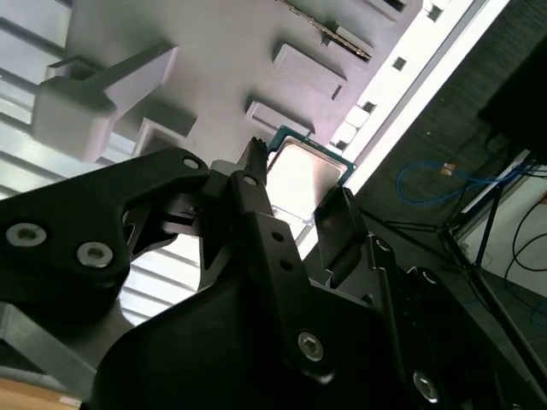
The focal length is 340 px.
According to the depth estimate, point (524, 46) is 1.015 m from the camera.
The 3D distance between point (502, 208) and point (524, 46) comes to 0.533 m.
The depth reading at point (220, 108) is 0.279 m.
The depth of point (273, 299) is 0.069 m.
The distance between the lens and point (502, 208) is 1.199 m.
